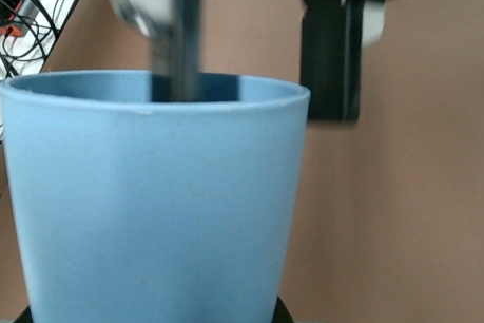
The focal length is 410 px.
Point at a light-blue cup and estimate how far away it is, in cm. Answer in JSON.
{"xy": [154, 208], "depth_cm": 8.2}
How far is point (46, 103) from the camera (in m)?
0.078
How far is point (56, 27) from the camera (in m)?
0.844
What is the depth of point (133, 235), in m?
0.084
